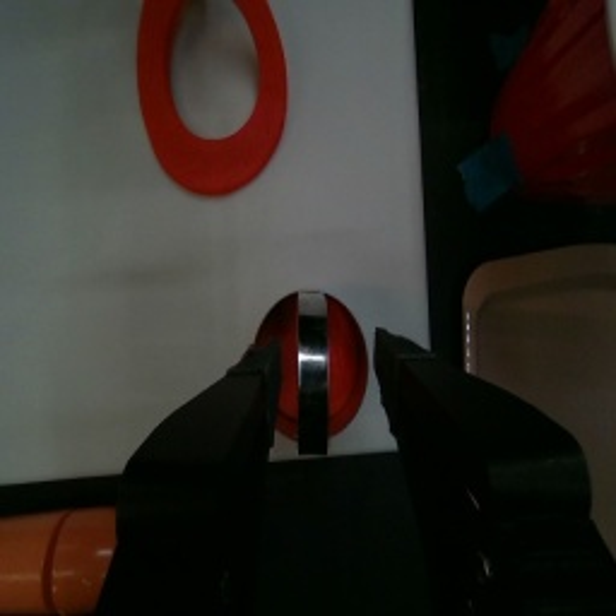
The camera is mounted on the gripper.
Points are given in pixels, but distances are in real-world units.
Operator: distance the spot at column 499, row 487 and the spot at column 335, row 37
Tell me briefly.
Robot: Roughly 178 mm.
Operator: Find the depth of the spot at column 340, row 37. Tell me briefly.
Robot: That's 191 mm.
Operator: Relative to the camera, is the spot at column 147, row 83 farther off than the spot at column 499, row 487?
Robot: yes
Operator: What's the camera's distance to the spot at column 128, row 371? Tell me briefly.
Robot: Roughly 190 mm.
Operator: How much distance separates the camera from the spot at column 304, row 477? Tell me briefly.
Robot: Looks like 194 mm.
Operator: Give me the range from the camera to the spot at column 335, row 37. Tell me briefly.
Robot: Depth: 191 mm.
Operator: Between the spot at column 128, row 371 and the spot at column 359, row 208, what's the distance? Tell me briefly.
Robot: Around 132 mm.
